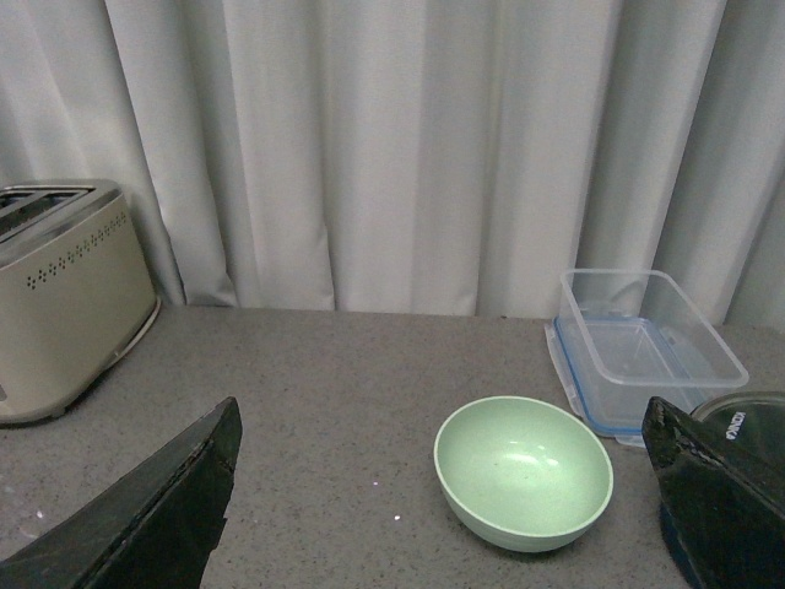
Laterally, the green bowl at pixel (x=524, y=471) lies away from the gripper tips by 10.6 cm right.
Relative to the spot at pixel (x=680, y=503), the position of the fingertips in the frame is higher.
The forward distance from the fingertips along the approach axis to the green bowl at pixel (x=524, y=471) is 21.9 cm.
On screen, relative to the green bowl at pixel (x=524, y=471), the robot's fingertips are higher.
